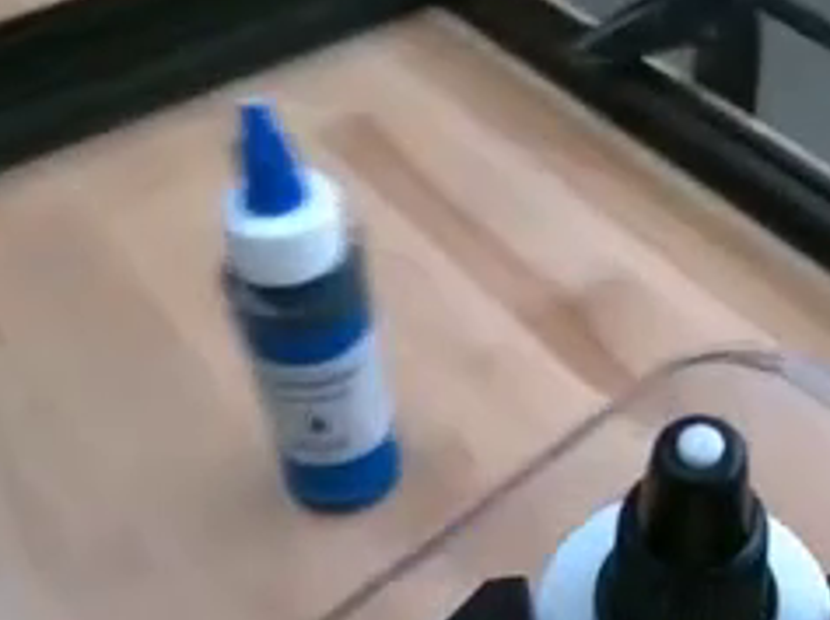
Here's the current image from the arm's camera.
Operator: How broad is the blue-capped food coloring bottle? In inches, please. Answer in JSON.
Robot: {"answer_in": 1.2}
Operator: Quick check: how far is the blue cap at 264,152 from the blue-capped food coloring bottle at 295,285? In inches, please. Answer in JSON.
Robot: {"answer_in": 1.2}
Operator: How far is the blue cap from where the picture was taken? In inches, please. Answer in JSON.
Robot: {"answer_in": 9.7}
